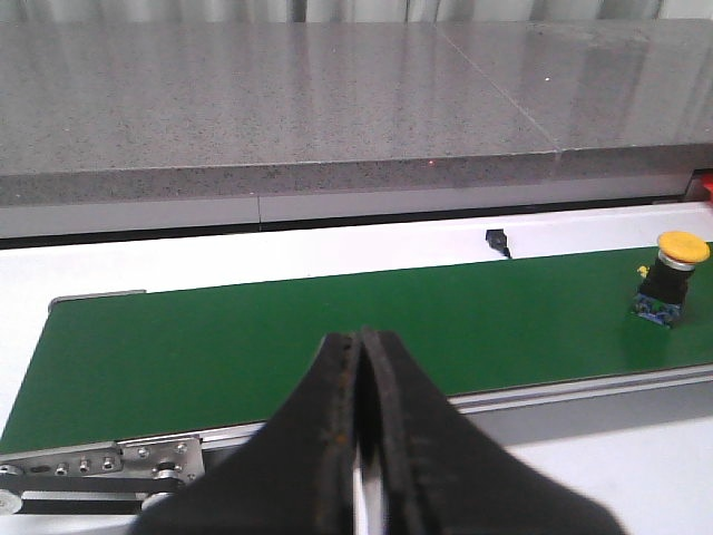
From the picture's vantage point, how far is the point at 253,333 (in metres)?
0.444

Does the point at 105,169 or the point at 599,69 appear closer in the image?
the point at 105,169

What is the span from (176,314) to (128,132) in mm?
324

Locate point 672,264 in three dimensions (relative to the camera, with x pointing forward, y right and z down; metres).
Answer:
(0.433, 0.248, 0.017)

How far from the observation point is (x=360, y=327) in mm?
453

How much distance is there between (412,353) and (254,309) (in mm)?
140

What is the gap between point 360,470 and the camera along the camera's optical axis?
0.361 ft

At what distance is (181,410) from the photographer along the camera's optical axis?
15.05 inches

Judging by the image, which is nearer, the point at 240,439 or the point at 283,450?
the point at 283,450

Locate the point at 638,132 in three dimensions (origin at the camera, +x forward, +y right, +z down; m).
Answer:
(0.722, 0.369, -0.145)

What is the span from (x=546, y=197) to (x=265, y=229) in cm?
37.2

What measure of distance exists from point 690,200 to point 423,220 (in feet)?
1.260

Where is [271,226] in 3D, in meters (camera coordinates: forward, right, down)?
(0.687, -0.108, -0.020)

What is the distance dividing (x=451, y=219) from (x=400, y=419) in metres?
0.653

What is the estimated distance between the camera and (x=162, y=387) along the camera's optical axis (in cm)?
39.8

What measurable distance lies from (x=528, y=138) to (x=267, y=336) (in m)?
0.439

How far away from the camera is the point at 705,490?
41.7cm

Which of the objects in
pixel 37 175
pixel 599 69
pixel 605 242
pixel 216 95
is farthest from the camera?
pixel 599 69

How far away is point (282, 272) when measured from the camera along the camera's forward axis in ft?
2.019

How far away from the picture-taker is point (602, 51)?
40.29 inches

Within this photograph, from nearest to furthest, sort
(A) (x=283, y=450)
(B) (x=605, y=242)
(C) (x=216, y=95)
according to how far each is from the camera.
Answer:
(A) (x=283, y=450) → (B) (x=605, y=242) → (C) (x=216, y=95)

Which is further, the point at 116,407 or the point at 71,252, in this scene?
the point at 71,252

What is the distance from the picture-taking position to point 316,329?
450mm
